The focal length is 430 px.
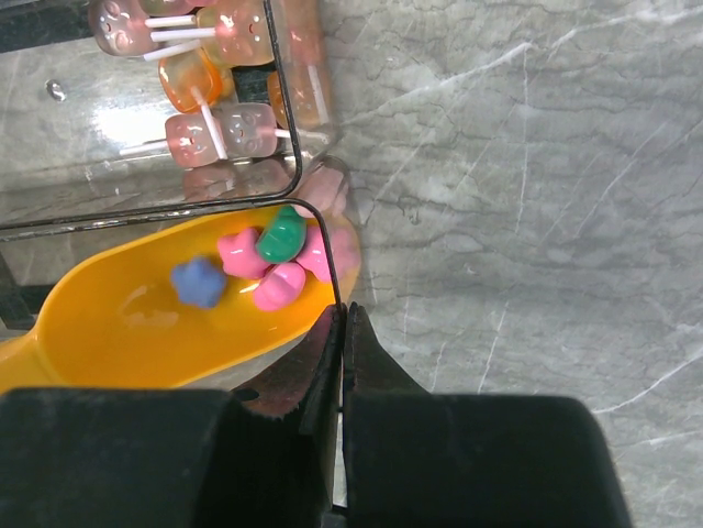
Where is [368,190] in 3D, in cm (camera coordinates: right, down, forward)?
(0.3, -2.9, 17.5)

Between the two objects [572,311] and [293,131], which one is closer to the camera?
[293,131]

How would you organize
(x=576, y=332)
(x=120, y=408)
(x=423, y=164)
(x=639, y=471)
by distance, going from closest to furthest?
(x=120, y=408)
(x=423, y=164)
(x=576, y=332)
(x=639, y=471)

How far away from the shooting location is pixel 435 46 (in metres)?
0.15

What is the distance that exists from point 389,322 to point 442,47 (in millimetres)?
116

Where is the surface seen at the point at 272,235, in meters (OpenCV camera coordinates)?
(-0.032, -0.009, 0.157)

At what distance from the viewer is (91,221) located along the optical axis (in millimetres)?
198

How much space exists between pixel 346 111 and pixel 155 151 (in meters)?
0.08

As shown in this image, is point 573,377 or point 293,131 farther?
point 573,377

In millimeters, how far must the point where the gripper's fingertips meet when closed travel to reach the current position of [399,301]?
52

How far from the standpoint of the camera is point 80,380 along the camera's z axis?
153mm

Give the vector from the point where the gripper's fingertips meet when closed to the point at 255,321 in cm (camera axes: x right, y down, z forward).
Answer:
(-3.8, 0.6, 2.8)

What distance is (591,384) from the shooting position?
20.2 cm

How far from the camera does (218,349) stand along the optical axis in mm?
172

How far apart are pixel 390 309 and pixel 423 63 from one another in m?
0.10

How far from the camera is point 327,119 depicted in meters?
0.16

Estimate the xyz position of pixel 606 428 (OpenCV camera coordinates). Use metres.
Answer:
(0.123, 0.083, 0.213)

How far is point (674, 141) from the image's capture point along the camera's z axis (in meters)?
0.15

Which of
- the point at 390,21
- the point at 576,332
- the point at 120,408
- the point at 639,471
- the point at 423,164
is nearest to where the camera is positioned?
the point at 120,408

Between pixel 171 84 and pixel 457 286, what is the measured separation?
13.5 cm

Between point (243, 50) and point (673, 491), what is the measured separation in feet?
0.96

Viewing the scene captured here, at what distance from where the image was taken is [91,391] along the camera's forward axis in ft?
0.11

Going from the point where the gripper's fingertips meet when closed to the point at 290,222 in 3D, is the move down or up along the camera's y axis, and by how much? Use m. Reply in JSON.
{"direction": "up", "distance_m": 0.033}

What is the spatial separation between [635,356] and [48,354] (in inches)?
9.30

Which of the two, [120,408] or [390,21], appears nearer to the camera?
[120,408]

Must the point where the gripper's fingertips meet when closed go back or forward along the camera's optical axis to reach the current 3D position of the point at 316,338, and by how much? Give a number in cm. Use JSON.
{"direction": "back", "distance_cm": 4.0}

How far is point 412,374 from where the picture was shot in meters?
0.21
